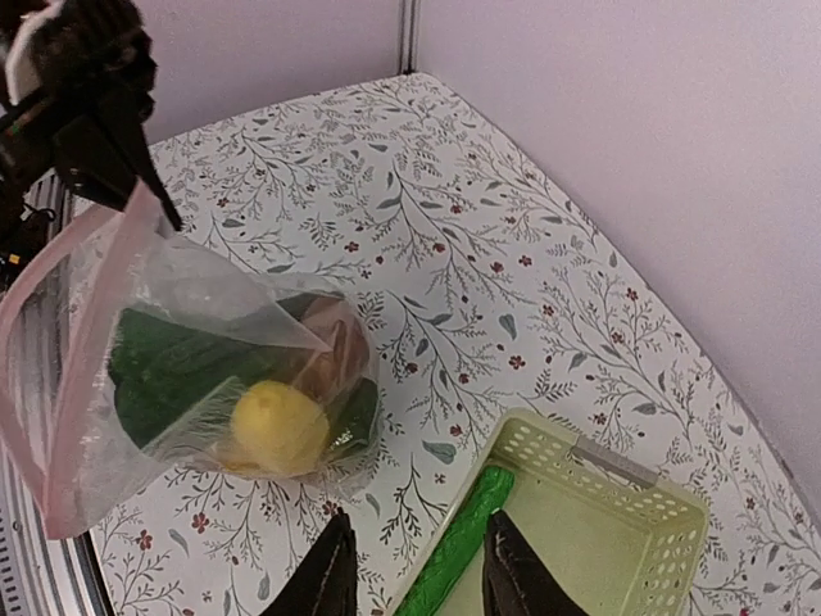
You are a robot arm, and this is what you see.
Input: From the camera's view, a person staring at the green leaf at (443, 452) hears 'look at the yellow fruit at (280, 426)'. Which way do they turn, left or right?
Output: left
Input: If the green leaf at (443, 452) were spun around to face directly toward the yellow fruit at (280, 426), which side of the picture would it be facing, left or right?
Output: left
